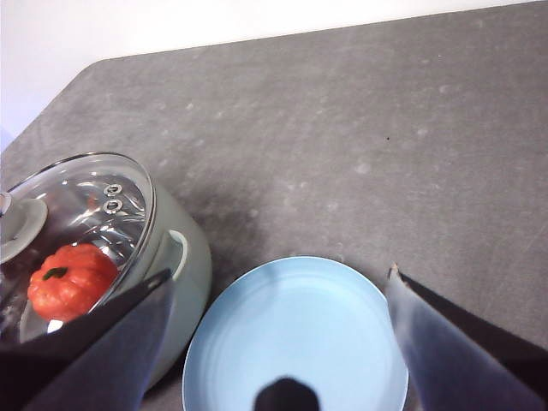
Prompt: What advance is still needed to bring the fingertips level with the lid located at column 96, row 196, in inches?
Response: 11.2 inches

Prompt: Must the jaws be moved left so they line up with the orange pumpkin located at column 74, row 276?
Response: yes

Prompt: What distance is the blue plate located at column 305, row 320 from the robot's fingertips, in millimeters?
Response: 253 millimeters

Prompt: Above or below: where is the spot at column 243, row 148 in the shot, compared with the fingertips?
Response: above

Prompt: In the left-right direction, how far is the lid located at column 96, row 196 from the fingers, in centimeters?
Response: 20.1 centimeters to the left

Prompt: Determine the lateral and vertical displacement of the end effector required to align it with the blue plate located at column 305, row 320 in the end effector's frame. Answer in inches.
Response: 0.9 inches to the right, 6.5 inches down

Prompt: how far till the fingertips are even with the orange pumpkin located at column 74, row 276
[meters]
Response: 0.199 meters

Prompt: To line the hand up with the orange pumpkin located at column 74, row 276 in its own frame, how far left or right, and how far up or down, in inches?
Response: 7.6 inches to the left, 4.8 inches down

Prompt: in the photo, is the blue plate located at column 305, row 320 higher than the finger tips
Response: no

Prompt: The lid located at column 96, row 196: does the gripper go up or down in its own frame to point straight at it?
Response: down

